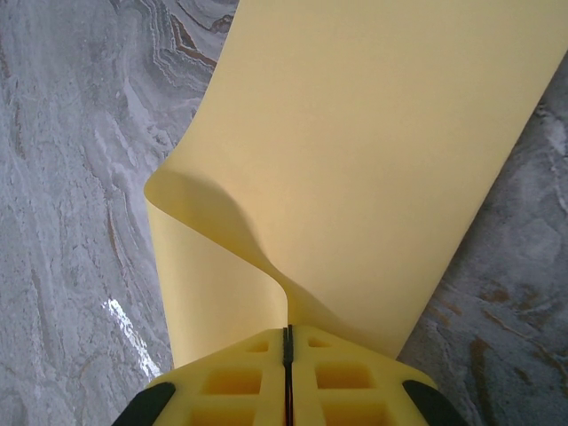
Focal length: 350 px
distance from the spot at pixel [504, 329] to the sheet at [373, 133] is roughly 5 cm
The sheet at [373, 133] is at a depth of 9 cm.
The depth of the spot at pixel [553, 373] is 7 cm.
From the lens, the spot at pixel [266, 291] is about 10 cm away.
